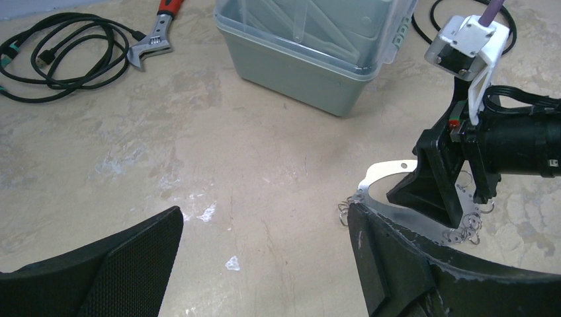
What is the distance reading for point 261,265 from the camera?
0.34 m

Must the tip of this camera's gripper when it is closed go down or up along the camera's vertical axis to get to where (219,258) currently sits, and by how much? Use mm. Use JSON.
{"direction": "down", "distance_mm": 92}

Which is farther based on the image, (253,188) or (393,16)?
(253,188)

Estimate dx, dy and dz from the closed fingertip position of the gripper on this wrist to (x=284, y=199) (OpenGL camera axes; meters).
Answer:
(0.007, -0.025, -0.221)

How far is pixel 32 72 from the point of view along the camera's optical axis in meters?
0.44

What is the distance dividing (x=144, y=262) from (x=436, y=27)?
0.59 meters

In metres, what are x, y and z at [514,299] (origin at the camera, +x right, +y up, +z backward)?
(0.038, -0.023, -0.047)

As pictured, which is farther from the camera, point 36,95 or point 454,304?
point 36,95

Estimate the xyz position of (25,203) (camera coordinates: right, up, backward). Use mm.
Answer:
(-332, -55, -359)

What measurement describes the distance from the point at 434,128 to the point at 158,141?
0.34 metres

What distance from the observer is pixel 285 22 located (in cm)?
30.8

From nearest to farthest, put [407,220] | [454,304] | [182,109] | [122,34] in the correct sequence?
[454,304] < [407,220] < [182,109] < [122,34]

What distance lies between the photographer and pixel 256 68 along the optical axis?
0.40m

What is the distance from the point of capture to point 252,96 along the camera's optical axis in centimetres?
43.6

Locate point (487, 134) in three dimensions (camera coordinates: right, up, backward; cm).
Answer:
(16.3, 2.2, -22.7)

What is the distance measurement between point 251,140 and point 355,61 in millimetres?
175

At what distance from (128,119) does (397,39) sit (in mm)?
381

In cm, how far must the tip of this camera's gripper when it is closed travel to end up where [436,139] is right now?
14.6

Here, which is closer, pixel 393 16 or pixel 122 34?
pixel 393 16

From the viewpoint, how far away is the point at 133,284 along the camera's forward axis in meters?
0.09

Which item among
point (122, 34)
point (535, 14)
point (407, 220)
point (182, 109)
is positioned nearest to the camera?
point (407, 220)

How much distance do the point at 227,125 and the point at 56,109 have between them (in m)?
0.26

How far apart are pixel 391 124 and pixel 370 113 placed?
35 millimetres

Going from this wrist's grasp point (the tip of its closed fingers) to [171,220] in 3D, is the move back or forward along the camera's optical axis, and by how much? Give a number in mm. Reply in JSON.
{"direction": "back", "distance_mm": 28}

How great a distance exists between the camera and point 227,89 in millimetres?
439

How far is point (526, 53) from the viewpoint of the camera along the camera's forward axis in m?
0.49

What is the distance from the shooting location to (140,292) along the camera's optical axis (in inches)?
3.72
